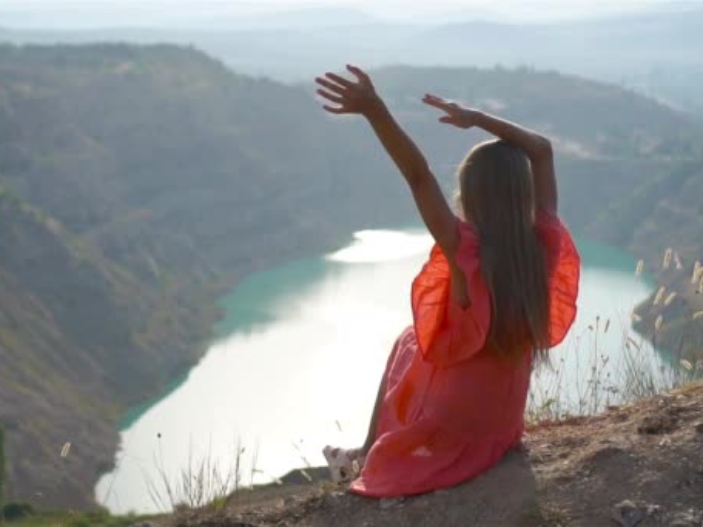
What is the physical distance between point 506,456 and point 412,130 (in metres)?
68.9

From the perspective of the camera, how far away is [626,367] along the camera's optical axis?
4.46 metres

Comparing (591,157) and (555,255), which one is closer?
(555,255)

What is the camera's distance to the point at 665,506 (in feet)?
9.33

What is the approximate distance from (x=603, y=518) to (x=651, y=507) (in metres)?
0.13

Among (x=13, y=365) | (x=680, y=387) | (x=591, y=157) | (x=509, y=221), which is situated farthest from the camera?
(x=591, y=157)

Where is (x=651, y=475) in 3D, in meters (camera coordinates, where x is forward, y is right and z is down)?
(2.97, 0.85, 0.60)

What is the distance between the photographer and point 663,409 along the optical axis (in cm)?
347

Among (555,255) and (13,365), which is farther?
(13,365)

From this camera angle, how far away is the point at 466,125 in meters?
3.12

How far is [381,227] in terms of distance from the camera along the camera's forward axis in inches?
2724

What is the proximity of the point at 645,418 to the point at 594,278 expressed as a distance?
4586 centimetres

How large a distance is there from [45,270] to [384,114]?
47.1 m

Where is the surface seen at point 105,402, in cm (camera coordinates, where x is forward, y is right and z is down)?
(3983, -938, 532)

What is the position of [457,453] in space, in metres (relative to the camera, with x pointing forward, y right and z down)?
(3.12, 0.32, 0.57)

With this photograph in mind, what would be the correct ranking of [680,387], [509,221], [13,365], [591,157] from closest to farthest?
[509,221] < [680,387] < [13,365] < [591,157]

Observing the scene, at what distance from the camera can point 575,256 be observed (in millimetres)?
3130

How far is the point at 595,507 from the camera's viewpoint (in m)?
2.90

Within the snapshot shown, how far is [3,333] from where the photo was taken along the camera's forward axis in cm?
4101

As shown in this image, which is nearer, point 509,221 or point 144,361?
point 509,221

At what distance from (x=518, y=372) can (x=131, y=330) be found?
4438cm

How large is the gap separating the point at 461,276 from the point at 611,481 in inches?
29.5

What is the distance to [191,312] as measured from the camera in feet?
168
